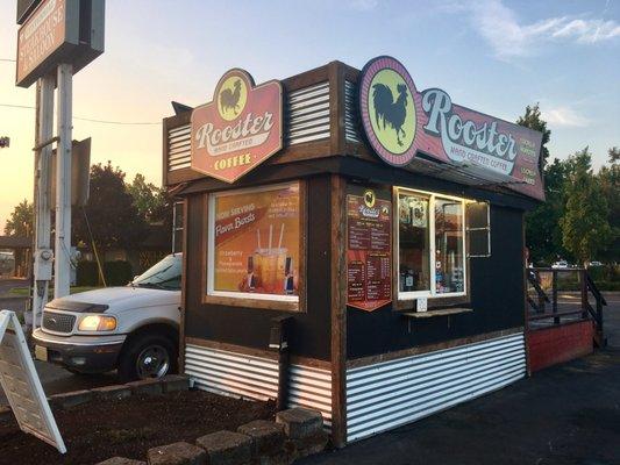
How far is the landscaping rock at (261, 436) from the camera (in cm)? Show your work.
Edge pixels: (237, 431), (283, 431)
Physical span ≈ 37.1 cm
Span in pixels = 283 - 237 = 46 px
Focal length ≈ 540 px
Distance = focal length * physical span / span in pixels = 540 * 37.1 / 46 = 435.5 cm
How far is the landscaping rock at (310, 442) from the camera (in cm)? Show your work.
Edge pixels: (287, 451), (328, 439)
Physical span ≈ 37.3 cm
Span in pixels = sqrt((328 - 287)^2 + (451 - 439)^2) = 43 px
Distance = focal length * physical span / span in pixels = 540 * 37.3 / 43 = 468.4 cm
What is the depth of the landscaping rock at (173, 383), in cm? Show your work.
Edge pixels: (162, 384), (189, 381)
Physical span ≈ 32.1 cm
Span in pixels = sqrt((189 - 162)^2 + (384 - 381)^2) = 27 px
Distance = focal length * physical span / span in pixels = 540 * 32.1 / 27 = 642.0 cm
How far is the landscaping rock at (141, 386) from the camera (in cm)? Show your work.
Edge pixels: (128, 387), (161, 382)
Physical span ≈ 38.1 cm
Span in pixels = sqrt((161 - 128)^2 + (387 - 382)^2) = 33 px
Distance = focal length * physical span / span in pixels = 540 * 38.1 / 33 = 623.5 cm
